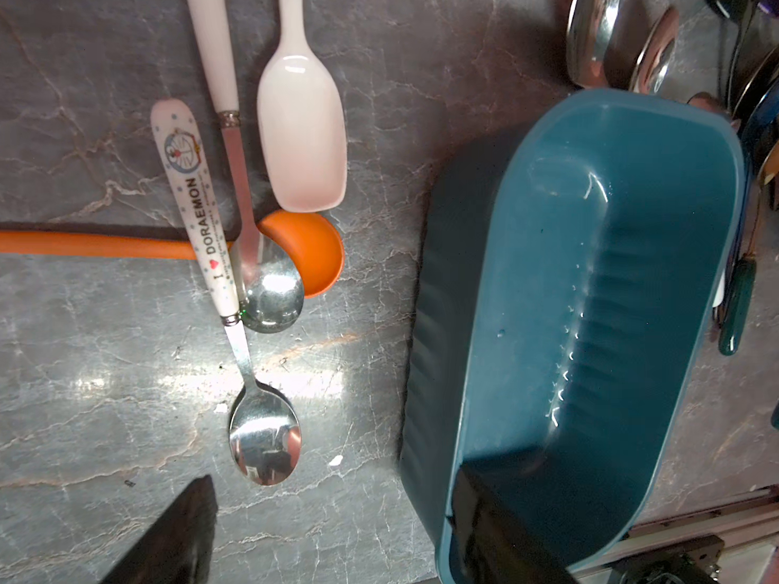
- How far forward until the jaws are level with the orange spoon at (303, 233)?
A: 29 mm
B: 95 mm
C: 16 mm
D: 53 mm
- B
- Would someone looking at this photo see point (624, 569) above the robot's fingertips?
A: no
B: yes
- A
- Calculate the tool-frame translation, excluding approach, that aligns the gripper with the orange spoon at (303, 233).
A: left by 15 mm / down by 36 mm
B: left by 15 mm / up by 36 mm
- B
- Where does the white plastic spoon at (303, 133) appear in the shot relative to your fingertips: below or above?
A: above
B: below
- A
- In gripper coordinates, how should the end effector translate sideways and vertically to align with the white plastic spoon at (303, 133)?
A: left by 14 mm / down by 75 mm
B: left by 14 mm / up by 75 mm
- B
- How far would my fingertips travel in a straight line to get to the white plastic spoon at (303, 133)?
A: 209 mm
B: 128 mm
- B
